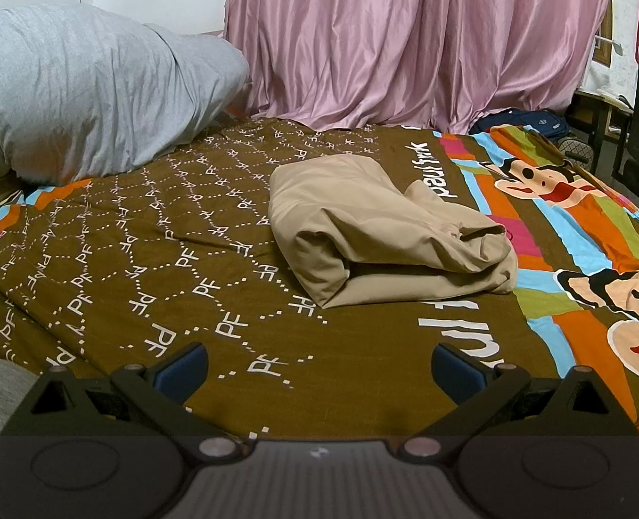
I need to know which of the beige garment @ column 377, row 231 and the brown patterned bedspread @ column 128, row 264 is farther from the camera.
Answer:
Depth comparison of the beige garment @ column 377, row 231 and the brown patterned bedspread @ column 128, row 264: the farther is the brown patterned bedspread.
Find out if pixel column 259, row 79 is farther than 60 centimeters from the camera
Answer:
yes
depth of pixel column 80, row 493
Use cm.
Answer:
Pixel column 80, row 493 sits 3.8 centimeters from the camera.
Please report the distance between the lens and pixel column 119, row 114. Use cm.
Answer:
Pixel column 119, row 114 has a depth from the camera of 68.3 centimeters.
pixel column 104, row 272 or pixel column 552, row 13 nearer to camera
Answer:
Of pixel column 104, row 272 and pixel column 552, row 13, nearest the camera position is pixel column 104, row 272.
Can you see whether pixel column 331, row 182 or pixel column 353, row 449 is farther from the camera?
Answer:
When pixel column 331, row 182 and pixel column 353, row 449 are compared by camera distance, the farther is pixel column 331, row 182.
